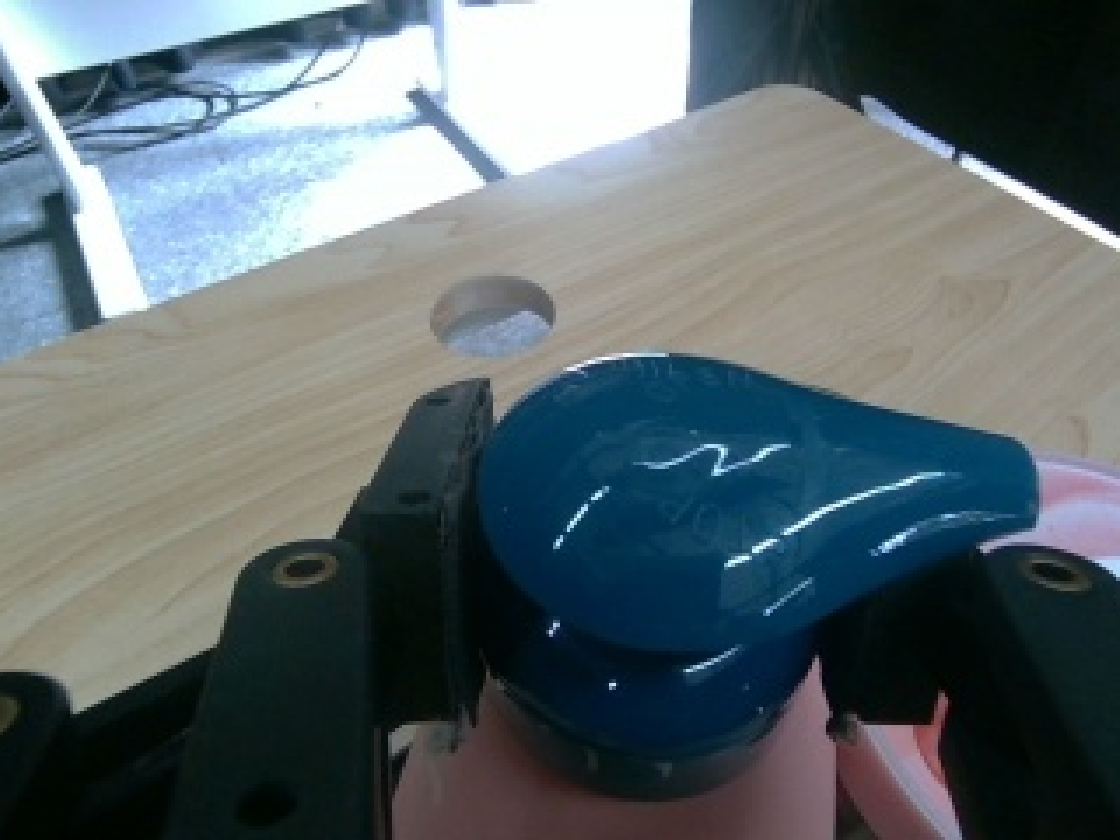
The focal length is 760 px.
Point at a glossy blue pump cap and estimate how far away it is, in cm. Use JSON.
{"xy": [708, 498], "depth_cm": 7.5}
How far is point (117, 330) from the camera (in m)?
0.31
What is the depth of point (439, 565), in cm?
7.6
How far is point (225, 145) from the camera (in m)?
1.56
